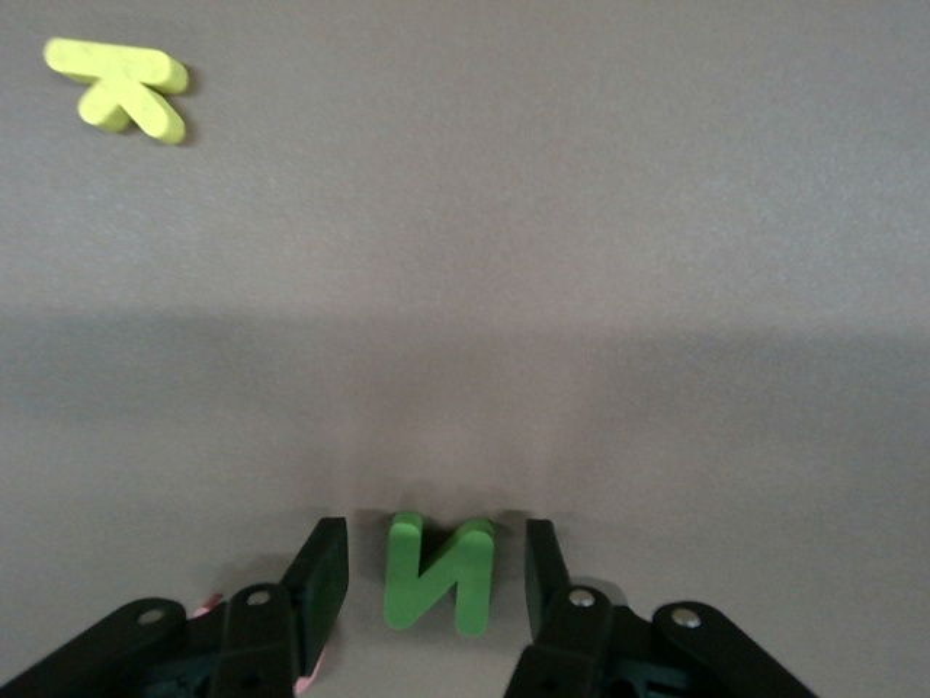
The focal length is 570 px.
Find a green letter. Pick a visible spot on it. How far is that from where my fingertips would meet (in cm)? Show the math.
Where the fingertips would meet: at (434, 568), depth ≈ 16.4 cm
Green letter: at (438, 572), depth ≈ 15.4 cm
Ahead = object depth - fingertip depth = 15.4 - 16.4 = -1.0 cm
Right of the fingertips ≈ 0.2 cm
Down from the fingertips ≈ -0.3 cm
Distance = √(ahead² + right² + down²) = √((-1.0)² + 0.2² + (-0.3)²) = 1.1 cm
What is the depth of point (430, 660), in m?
0.17
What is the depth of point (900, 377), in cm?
15.1
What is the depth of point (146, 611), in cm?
10.6
